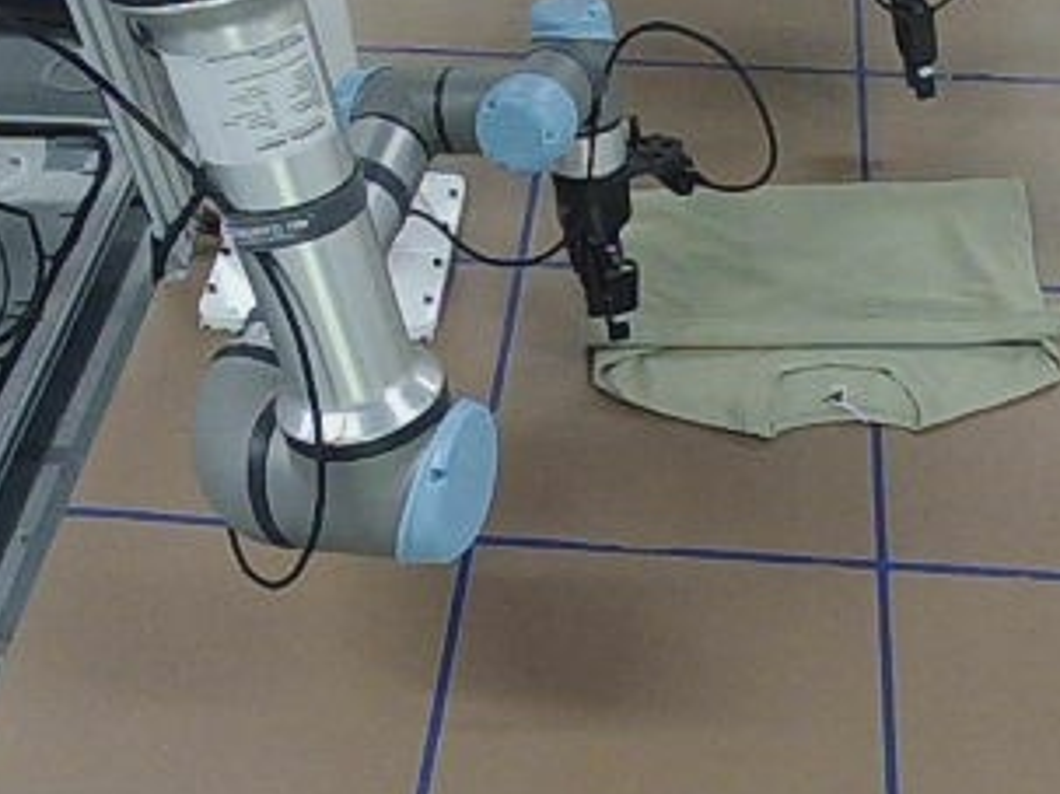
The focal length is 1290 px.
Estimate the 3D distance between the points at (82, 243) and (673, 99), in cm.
146.6
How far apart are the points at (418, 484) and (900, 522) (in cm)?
57.7
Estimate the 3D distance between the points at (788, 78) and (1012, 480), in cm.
70.8
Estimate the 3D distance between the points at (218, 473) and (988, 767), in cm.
67.4
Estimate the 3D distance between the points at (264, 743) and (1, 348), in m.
1.657
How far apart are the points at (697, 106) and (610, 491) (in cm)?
64.0
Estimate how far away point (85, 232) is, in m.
2.587
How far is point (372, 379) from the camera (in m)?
0.826
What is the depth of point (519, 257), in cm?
147.4
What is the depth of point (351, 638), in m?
1.184
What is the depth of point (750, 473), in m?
1.301
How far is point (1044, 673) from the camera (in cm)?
117.1
